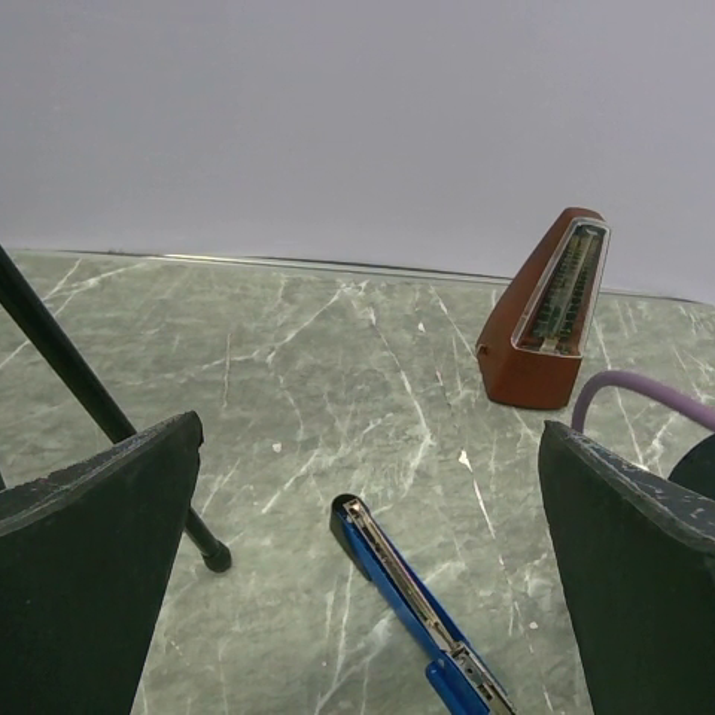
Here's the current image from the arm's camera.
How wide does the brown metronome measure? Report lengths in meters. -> 0.099 m.
